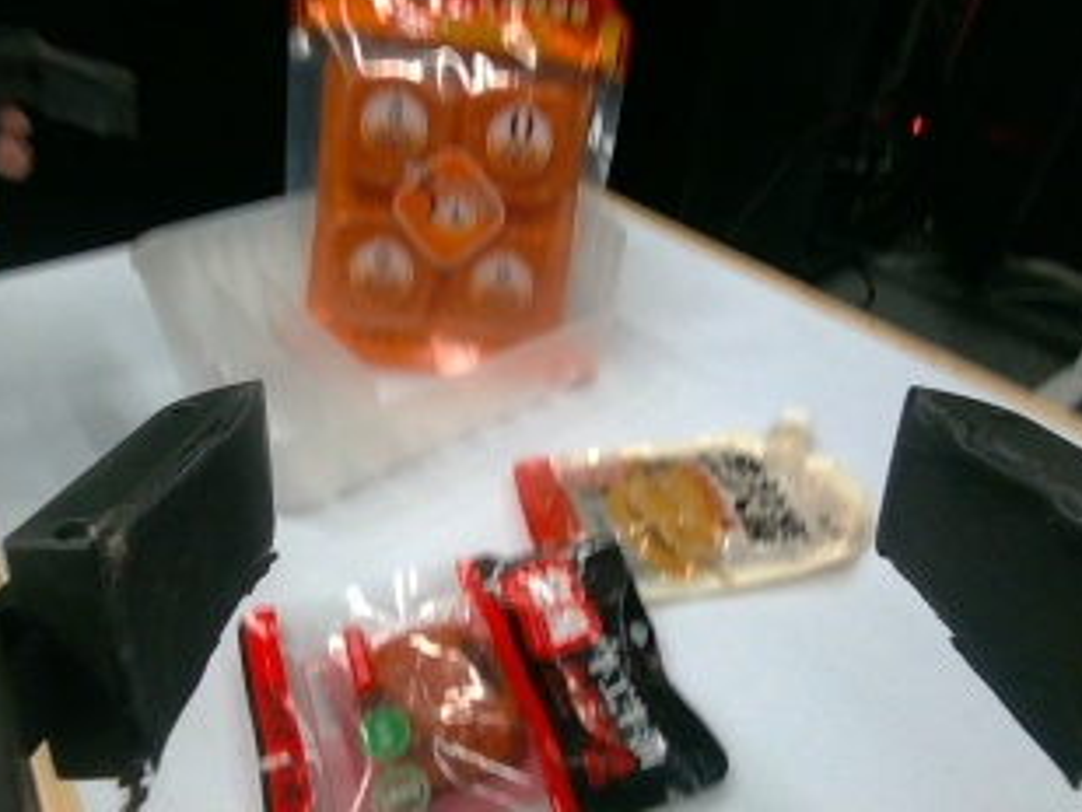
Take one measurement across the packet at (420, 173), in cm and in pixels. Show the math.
True size ~ 17.5 cm
Edge pixels: (292, 173), (604, 173)
Size in the image = 604 - 292 = 312 px
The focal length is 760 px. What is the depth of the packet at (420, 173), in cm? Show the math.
Distance from the camera = focal length * true size / size in the image = 760 * 17.5 / 312 = 42.6 cm
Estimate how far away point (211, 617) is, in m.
0.080
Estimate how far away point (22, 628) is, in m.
0.064
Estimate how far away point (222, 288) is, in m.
0.416
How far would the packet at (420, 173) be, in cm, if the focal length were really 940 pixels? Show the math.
Distance from the camera = focal length * true size / size in the image = 940 * 17.5 / 312 = 52.7 cm
